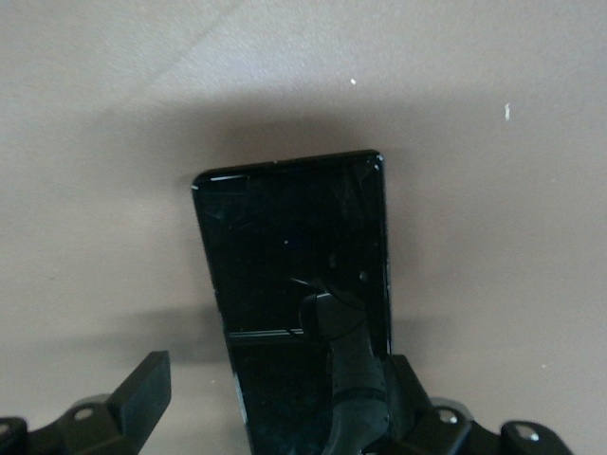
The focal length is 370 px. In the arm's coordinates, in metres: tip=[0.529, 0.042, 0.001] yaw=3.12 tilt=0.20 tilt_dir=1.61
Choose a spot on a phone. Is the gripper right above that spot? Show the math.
Phone: at (295, 246)
Where the gripper would land: (281, 362)
Error right in the image ≈ 0.007 m
Error up in the image ≈ 0.057 m
Image right, in the arm's axes = (cos(yaw), sin(yaw)) = (cos(3.12), sin(3.12)) = (-1.000, 0.022)
Image up, in the arm's axes = (-sin(yaw), cos(yaw)) = (-0.022, -1.000)
Move = error right × image right + error up × image up = 0.007 × (-1.000, 0.022) + 0.057 × (-0.022, -1.000) = (-0.008, -0.057) m
New position = tip + move = (0.529, 0.042) + (-0.008, -0.057) = (0.521, -0.015) m
Length of the move = √((-0.008)² + (-0.057)²) = 0.058 m
Lined up (within 0.02 m)? 0.058 ≥ 0.02, so no
